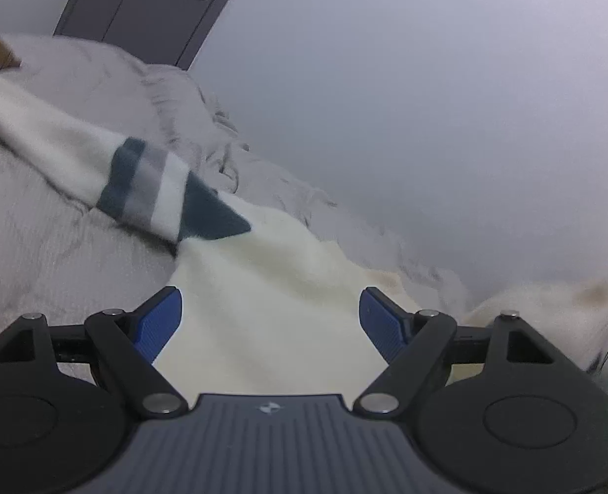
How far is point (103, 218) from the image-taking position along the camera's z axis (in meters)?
0.39

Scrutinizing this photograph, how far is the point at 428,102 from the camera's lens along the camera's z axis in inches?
45.71

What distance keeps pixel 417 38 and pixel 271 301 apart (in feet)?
3.66

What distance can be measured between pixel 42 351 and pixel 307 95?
1.31 m

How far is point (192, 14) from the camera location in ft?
3.99

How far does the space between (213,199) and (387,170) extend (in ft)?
3.16

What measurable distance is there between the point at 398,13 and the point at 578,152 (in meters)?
0.84

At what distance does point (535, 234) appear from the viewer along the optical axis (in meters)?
1.20

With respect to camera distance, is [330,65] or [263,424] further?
[330,65]

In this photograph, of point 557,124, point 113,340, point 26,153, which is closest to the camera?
point 113,340

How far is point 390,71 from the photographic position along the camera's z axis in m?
1.15

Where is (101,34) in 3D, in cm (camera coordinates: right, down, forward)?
(-94.0, -98.4, 131.8)

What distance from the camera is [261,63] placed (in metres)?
1.24

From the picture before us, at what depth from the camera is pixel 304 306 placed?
472mm

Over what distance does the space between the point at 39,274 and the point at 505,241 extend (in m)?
1.40

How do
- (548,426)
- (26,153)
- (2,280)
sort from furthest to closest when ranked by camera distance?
(26,153)
(2,280)
(548,426)

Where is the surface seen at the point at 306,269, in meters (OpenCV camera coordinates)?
(0.004, 0.030, 0.489)

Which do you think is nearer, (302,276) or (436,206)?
(302,276)

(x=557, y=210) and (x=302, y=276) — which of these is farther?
(x=557, y=210)

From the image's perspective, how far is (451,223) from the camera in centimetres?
128.0

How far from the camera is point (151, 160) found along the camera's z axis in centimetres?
42.6

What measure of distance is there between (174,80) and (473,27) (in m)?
1.02

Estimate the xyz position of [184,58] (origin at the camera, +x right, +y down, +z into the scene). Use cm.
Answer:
(-47.7, -75.8, 128.9)
